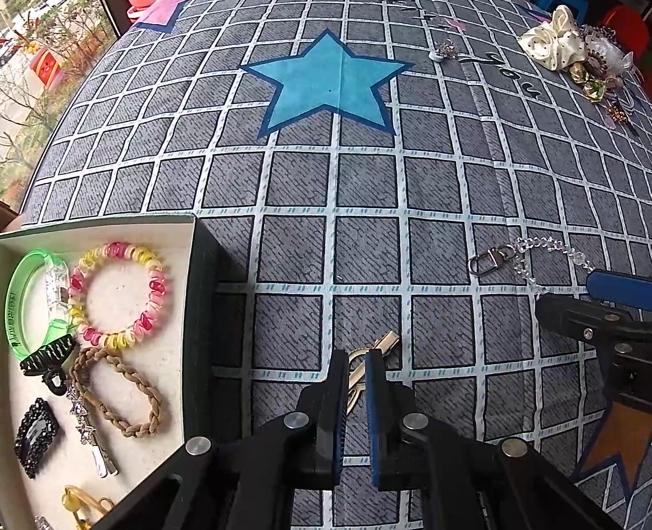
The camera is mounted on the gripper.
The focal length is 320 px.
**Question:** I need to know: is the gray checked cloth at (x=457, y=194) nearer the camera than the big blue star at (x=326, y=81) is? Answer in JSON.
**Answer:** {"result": true}

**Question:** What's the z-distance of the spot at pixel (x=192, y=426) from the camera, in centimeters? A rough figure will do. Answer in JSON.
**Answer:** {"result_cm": 11}

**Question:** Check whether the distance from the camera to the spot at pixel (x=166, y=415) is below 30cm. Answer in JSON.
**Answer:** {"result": true}

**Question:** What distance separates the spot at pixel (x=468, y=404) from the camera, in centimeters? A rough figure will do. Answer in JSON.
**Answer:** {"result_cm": 14}

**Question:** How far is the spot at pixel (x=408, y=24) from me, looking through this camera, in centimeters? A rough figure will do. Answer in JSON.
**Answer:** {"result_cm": 23}

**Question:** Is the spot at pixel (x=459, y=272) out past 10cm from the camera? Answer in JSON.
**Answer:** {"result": true}

